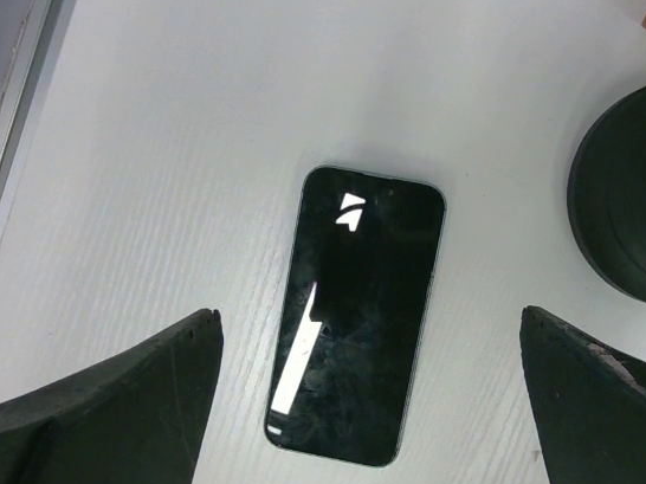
fingertips → the phone (centimetres)	10.7
